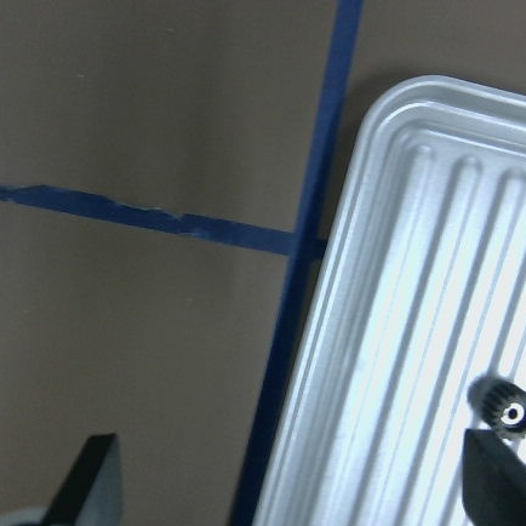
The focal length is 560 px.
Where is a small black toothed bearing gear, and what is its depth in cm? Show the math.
Position in the image: (506, 406)
Opposite edges: (486, 423), (520, 389)
Apparent size = √((520 − 486)² + (423 − 389)²) = 48 px
True size ≈ 2.0 cm
Distance from the camera = focal length × true size ÷ apparent size = 560 × 2.0 ÷ 48 = 23.3 cm
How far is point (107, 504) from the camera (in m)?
0.132
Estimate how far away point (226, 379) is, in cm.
24.3
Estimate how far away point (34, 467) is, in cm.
24.7
